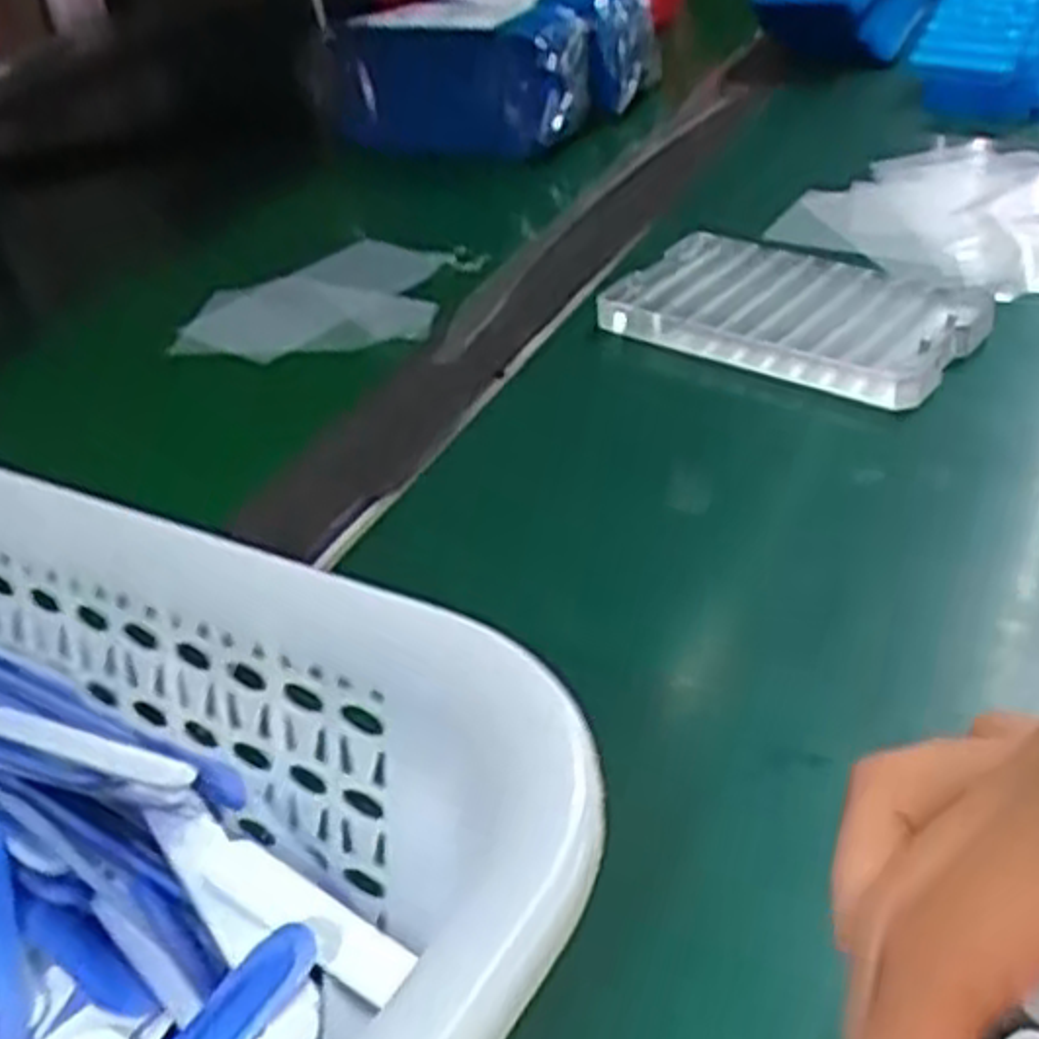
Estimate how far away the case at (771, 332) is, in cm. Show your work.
Edges: (625, 277), (962, 357)
Actual size ≈ 12.3 cm
Apparent size = √((962 − 625)² + (357 − 277)²) = 346 px
Focal length ≈ 1290 px
Depth = focal length × actual size ÷ apparent size = 1290 × 12.3 ÷ 346 = 45.9 cm
